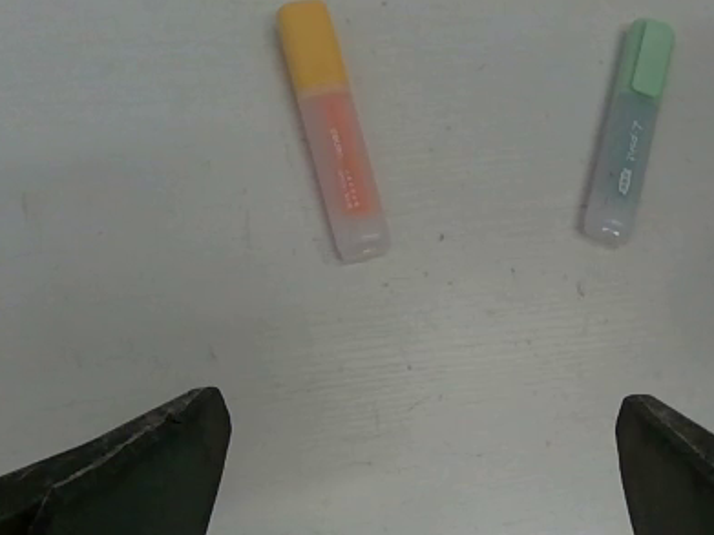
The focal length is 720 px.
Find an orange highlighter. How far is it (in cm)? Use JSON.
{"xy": [309, 42], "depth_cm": 31.1}
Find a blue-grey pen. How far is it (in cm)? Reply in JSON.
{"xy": [627, 137], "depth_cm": 33.9}
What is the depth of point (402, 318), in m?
0.315
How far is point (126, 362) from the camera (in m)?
0.289
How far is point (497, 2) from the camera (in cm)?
35.3
